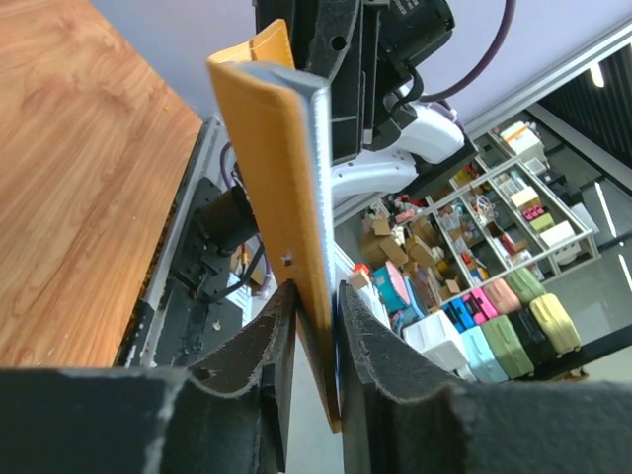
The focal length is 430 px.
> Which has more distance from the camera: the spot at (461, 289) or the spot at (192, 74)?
The spot at (461, 289).
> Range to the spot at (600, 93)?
4.21m.
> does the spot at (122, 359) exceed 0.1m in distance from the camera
Yes.
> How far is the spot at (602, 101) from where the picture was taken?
4.25m.
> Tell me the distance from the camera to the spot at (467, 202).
4.87m.
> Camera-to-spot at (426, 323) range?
3.81m.
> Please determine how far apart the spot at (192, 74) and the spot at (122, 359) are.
0.52m.
